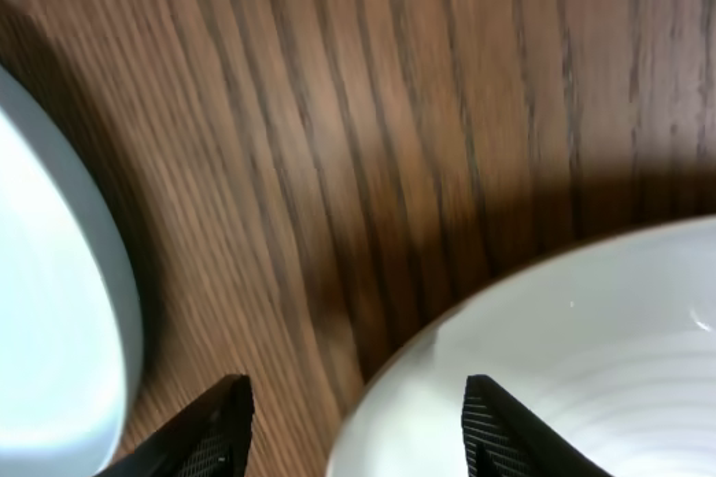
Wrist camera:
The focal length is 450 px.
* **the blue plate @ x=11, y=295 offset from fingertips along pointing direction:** 2.0 inches
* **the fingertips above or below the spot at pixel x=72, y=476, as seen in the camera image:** above
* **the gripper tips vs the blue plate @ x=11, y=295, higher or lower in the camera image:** lower
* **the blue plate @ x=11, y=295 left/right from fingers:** 4.3 inches to the left
